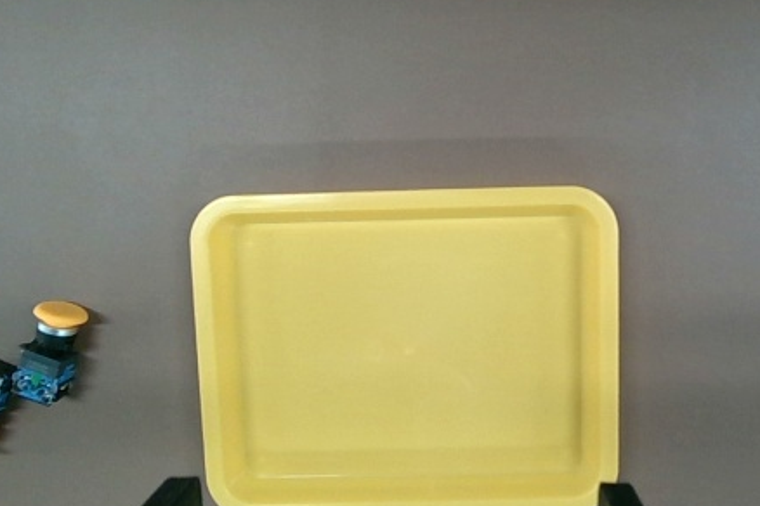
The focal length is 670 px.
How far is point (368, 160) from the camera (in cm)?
54.5
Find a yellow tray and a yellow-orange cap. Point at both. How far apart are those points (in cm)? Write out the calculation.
Yellow tray: at (406, 347), depth ~ 55.7 cm
Yellow-orange cap: at (56, 312), depth ~ 53.9 cm
Offset in the image plane ~ 28.4 cm
Depth offset = 55.7 - 53.9 = 1.8 cm
Straight-line distance = sqrt(offset in the image plane**2 + depth offset**2) = sqrt(28.4**2 + 1.8**2) = 28.5 cm
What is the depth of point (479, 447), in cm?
56.4
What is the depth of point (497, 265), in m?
0.55
